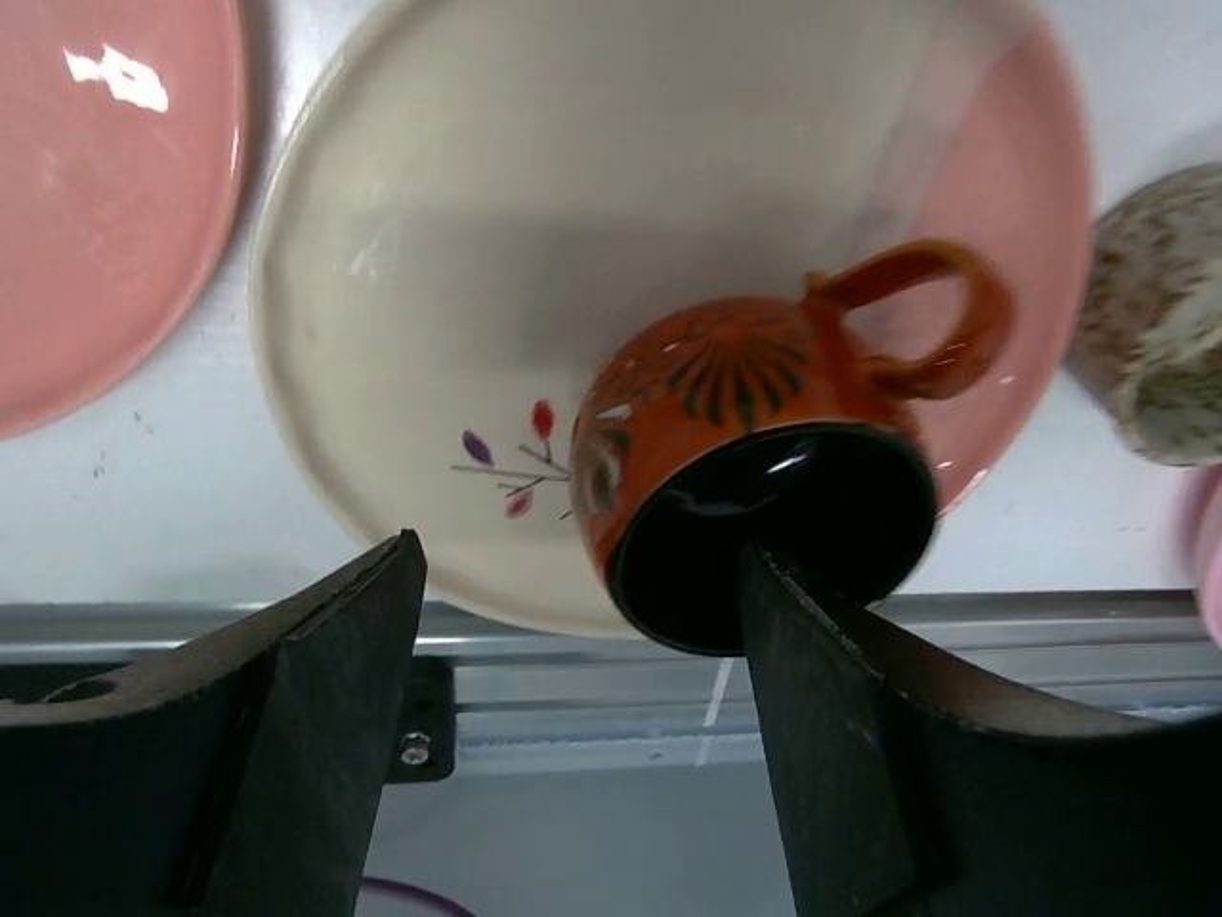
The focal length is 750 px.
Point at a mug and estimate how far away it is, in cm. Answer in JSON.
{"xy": [745, 421], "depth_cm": 14.2}
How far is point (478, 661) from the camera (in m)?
0.28
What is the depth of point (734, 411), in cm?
14.4
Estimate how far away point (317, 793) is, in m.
0.10
